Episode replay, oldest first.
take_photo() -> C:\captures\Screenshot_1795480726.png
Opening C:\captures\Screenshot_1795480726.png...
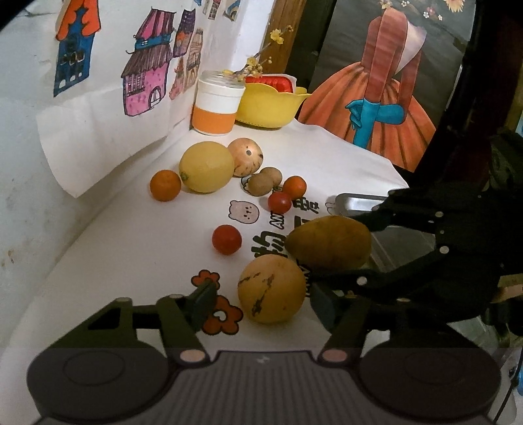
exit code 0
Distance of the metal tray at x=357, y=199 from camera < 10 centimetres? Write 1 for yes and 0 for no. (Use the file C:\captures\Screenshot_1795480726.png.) 0
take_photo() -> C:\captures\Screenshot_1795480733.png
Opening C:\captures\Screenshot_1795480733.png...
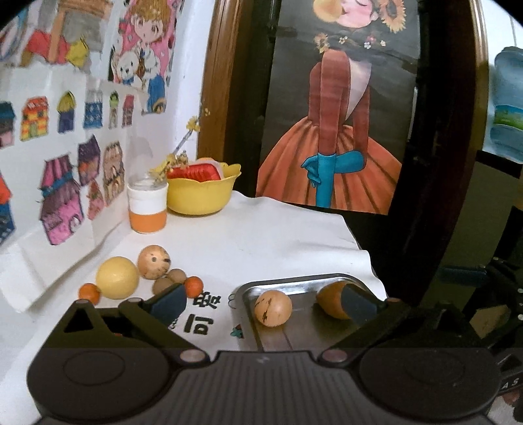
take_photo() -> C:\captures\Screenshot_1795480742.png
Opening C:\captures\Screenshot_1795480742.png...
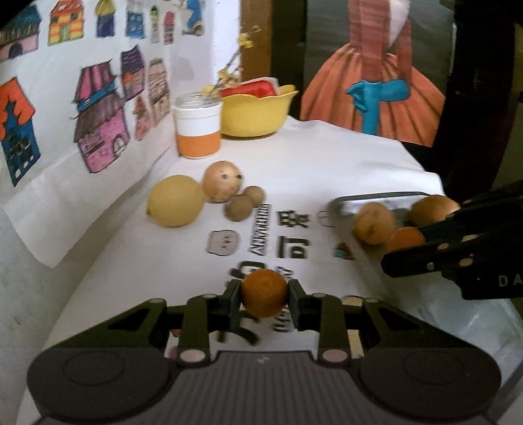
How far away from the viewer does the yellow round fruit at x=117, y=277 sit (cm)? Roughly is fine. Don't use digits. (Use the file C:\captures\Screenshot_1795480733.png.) Twenty-seven centimetres.
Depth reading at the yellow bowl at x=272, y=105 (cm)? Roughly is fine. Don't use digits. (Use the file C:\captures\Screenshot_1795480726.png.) Forty-four centimetres.
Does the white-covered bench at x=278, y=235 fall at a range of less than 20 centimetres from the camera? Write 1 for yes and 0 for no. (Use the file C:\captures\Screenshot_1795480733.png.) 0
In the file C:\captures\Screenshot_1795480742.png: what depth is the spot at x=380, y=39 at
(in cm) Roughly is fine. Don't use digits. Fifty-nine centimetres.
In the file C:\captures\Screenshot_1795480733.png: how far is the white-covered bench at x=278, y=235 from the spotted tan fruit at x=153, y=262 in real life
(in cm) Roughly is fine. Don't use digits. Twenty-seven centimetres.
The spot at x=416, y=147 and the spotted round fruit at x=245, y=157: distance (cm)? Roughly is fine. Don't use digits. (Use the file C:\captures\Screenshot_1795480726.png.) Ninety-six centimetres.
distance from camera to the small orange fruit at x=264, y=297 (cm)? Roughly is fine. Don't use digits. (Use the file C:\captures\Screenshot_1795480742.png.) Fourteen centimetres.
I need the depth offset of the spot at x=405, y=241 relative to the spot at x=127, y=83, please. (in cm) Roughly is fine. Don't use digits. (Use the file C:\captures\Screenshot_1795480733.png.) Seventy centimetres.
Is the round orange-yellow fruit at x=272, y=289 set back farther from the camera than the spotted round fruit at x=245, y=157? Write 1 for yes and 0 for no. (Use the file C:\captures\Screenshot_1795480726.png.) 0
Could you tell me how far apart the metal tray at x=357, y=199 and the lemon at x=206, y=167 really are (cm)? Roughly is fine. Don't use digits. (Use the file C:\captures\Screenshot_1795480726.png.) Twenty-one centimetres.
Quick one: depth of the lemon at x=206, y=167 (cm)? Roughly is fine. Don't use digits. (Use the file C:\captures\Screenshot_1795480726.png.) Twenty-three centimetres.
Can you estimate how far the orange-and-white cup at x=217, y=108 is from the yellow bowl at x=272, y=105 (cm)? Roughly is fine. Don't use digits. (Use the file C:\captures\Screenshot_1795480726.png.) Twelve centimetres.
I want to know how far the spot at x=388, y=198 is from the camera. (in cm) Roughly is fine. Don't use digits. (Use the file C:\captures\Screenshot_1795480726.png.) Twenty-one centimetres.
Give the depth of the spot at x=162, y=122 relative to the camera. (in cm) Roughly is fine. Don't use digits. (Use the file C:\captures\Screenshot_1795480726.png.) Twenty-six centimetres.
